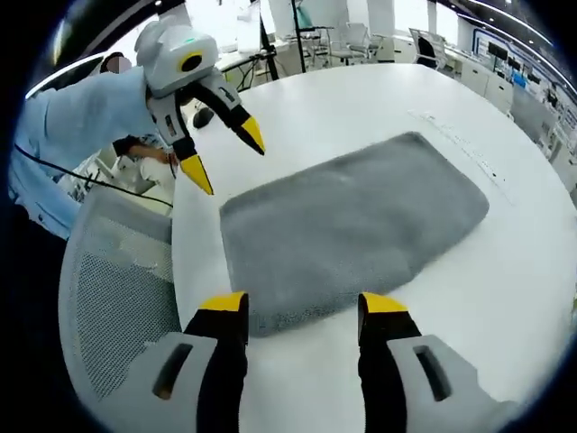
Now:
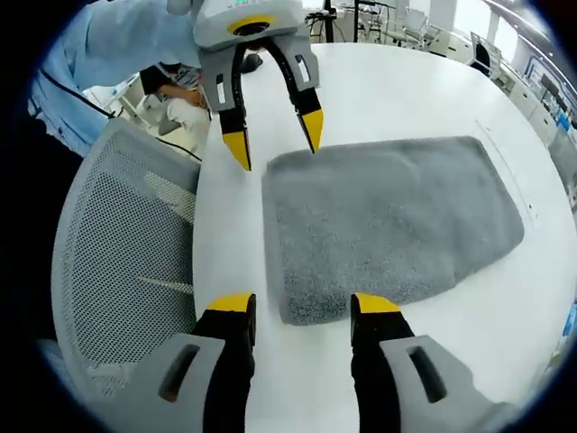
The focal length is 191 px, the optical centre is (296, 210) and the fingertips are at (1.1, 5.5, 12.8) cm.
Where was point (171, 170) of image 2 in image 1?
[149, 226]
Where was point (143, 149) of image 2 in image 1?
[123, 210]
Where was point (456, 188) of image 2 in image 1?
[399, 187]
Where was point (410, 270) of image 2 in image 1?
[361, 272]
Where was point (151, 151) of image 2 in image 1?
[129, 211]
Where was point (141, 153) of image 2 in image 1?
[122, 215]
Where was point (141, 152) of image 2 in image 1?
[121, 214]
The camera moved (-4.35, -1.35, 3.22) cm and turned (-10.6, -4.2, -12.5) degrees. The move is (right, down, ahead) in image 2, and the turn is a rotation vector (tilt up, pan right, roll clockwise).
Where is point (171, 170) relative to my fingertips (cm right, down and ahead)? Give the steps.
In image 1: (149, 226)
Lens distortion: too large to triangulate
Depth: about 23.0 cm
Right of the camera: about -18.1 cm
Down from the camera: about -5.8 cm
From the fingertips = (right, down, depth) - fingertips = (-18.1, -5.8, 23.0) - (1.1, 5.5, 12.8) = (-19.2, -11.3, 10.2) cm
Between the fingers? no
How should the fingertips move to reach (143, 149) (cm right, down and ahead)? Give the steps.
In image 1: (123, 210)
Lens distortion: too large to triangulate
Depth: about 18.6 cm
Right of the camera: about -20.6 cm
Down from the camera: about -8.2 cm
From the fingertips = (right, down, depth) - fingertips = (-20.6, -8.2, 18.6) - (1.1, 5.5, 12.8) = (-21.7, -13.7, 5.8) cm
Between the fingers? no
